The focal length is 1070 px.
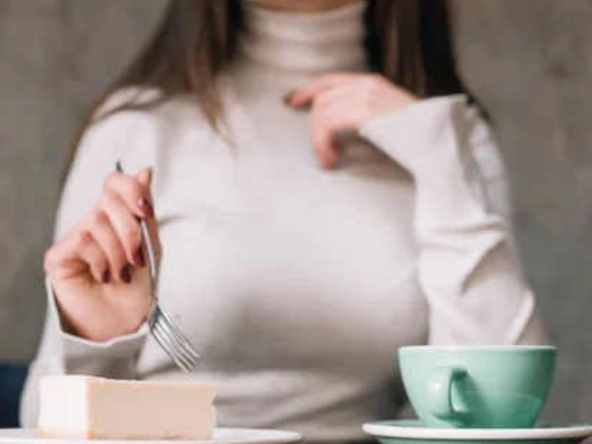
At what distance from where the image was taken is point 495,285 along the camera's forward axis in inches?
52.1

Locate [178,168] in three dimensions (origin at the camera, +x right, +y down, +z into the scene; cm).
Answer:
(-16, -7, 142)

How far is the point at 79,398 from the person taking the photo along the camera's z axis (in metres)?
0.69

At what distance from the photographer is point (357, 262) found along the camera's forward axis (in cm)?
138

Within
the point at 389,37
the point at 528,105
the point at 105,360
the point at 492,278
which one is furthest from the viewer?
the point at 528,105

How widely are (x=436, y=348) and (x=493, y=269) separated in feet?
1.94

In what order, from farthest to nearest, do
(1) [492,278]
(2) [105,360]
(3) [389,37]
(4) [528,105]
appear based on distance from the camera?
(4) [528,105]
(3) [389,37]
(1) [492,278]
(2) [105,360]

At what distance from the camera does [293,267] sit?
4.48 ft

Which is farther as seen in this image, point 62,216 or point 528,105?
point 528,105

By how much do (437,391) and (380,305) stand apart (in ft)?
2.01

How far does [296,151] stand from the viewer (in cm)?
146

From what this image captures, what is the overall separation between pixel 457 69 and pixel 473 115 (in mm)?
351

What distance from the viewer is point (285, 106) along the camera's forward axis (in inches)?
59.4

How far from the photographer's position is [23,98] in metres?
1.69

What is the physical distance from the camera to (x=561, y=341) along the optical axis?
1944 mm

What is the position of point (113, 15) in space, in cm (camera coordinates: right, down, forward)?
(-30, -34, 174)

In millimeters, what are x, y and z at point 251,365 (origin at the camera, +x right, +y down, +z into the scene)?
(-56, 181, 1342)

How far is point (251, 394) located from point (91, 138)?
16.6 inches

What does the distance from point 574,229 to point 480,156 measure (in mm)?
554

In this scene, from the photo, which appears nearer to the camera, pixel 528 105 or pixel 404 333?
pixel 404 333

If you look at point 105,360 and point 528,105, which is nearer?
point 105,360

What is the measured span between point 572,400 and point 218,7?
97cm

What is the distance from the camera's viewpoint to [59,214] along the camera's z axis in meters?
1.41
